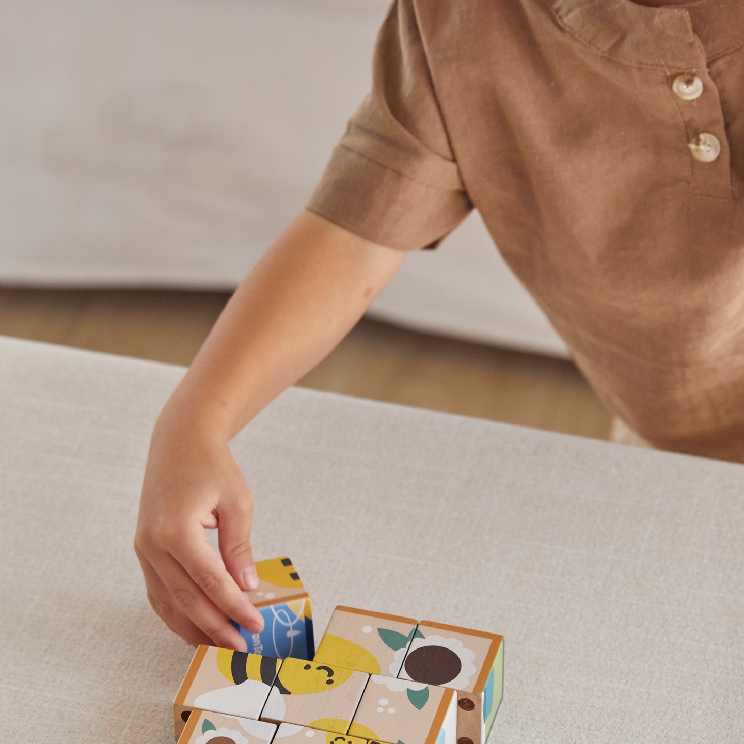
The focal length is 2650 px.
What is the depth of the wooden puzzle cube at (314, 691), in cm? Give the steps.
Edges: (271, 688), (357, 706)
True size ≈ 4.0 cm
Size in pixels = sqrt((357 - 271)^2 + (706 - 688)^2) = 88 px
Depth = focal length * true size / size in pixels = 2650 * 4.0 / 88 = 120.5 cm
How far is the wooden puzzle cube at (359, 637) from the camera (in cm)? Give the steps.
Edges: (324, 633), (406, 651)
True size ≈ 3.9 cm
Size in pixels = sqrt((406 - 324)^2 + (651 - 633)^2) = 84 px
Depth = focal length * true size / size in pixels = 2650 * 3.9 / 84 = 123.0 cm
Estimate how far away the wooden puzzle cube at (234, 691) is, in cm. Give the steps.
Edges: (175, 736), (281, 660)
True size ≈ 6.0 cm
Size in pixels = sqrt((281 - 175)^2 + (736 - 660)^2) = 130 px
Depth = focal length * true size / size in pixels = 2650 * 6.0 / 130 = 122.3 cm
